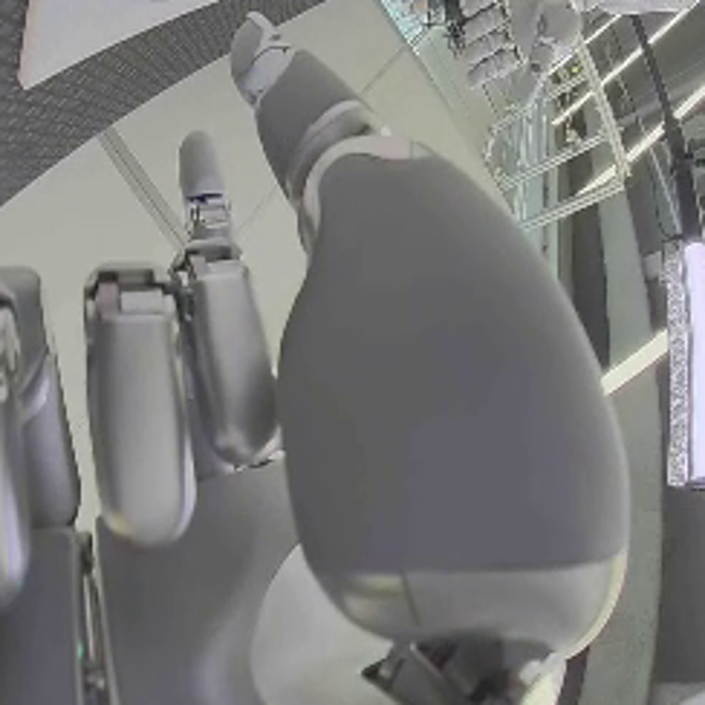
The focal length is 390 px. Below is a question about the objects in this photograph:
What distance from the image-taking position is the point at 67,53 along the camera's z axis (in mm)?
133

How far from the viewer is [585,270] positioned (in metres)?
2.941

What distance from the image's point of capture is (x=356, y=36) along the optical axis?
115.3cm

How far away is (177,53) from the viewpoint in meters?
0.263

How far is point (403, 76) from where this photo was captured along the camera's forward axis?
129.4cm

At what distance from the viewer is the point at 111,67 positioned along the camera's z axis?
19.2cm
